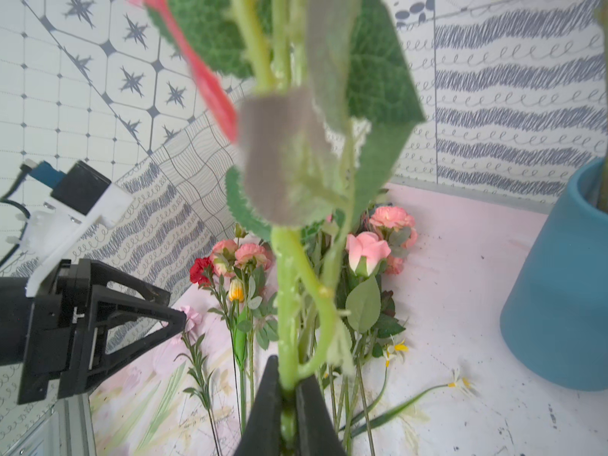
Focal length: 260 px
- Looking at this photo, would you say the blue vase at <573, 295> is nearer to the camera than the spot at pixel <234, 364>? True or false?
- true
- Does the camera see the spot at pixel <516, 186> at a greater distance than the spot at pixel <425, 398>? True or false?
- true
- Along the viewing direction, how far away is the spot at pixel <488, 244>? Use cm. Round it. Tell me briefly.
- Roughly 41 centimeters.
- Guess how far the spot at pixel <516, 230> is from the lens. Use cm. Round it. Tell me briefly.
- Roughly 41 centimeters.
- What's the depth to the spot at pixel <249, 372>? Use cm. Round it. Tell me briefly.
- Roughly 41 centimeters.
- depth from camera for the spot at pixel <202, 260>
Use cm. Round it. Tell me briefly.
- Looks like 54 centimeters.
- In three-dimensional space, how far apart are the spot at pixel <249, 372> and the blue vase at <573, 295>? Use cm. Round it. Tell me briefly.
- Around 39 centimeters.
